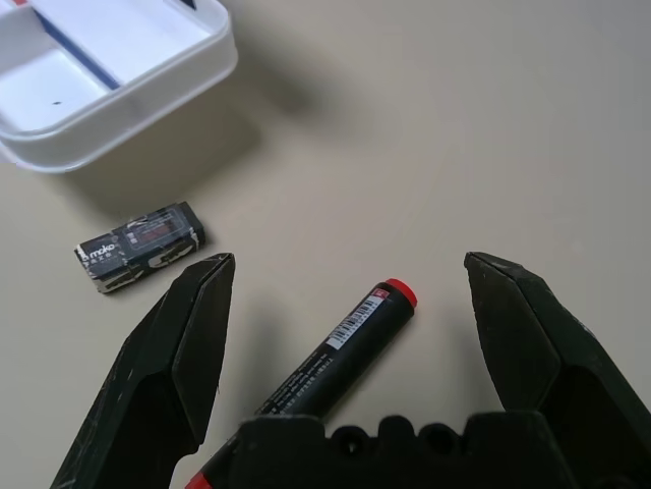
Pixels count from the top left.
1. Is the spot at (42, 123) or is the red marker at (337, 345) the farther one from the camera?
The spot at (42, 123)
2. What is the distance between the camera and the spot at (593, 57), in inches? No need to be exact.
11in
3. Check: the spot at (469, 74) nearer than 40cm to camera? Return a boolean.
True
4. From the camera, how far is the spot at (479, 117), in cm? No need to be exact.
22cm
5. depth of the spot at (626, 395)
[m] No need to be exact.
0.07m
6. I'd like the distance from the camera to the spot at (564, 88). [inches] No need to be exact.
10in
